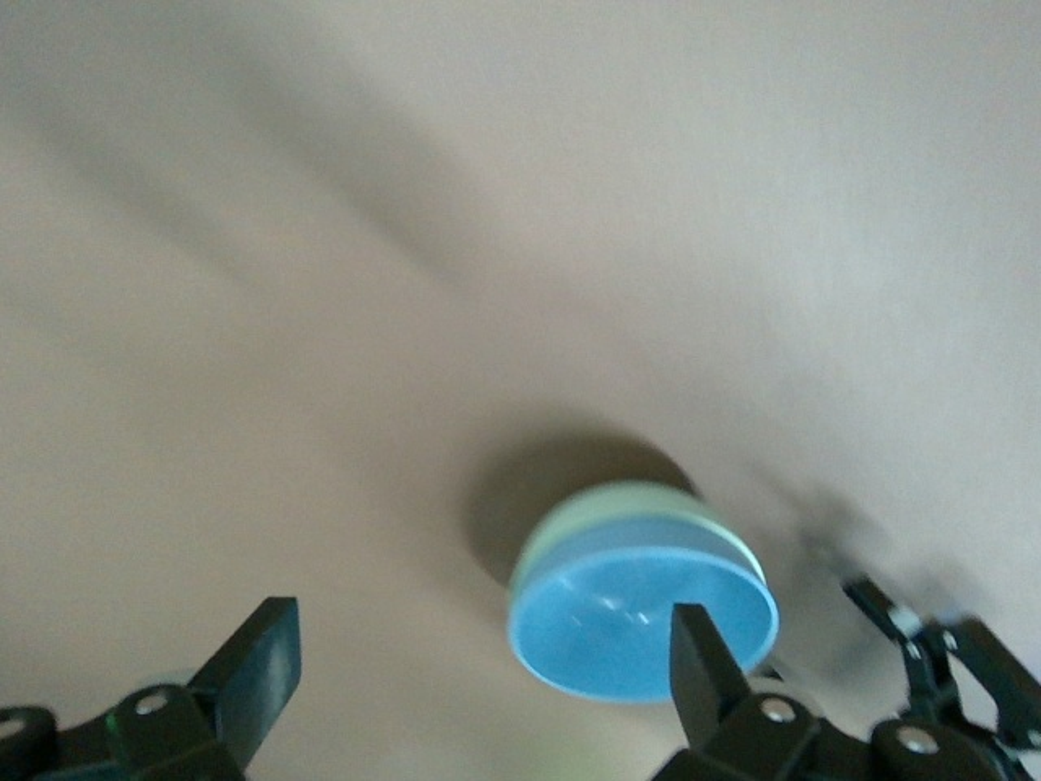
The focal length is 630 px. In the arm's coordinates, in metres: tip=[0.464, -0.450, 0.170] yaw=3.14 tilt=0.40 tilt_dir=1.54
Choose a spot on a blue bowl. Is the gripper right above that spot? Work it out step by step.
Blue bowl: pixel (623, 552)
Going straight down, the gripper lands at: (506, 361)
Offset right in the image ≈ 0.050 m
Offset up in the image ≈ -0.053 m
Image right, in the arm's axes = (cos(yaw), sin(yaw)) = (cos(3.14), sin(3.14)) = (-1.000, 0.002)
Image up, in the arm's axes = (-sin(yaw), cos(yaw)) = (-0.002, -1.000)
Move = offset right · image right + offset up · image up = 0.050 · (-1.000, 0.002) + (-0.053) · (-0.002, -1.000) = (-0.050, 0.053) m
Goal = tip + move = (0.464, -0.450) + (-0.050, 0.053) = (0.414, -0.397) m
Distance to move = √((-0.050)² + 0.053²) = 0.073 m
Lined up (within 0.02 m)? 0.073 ≥ 0.02, so no
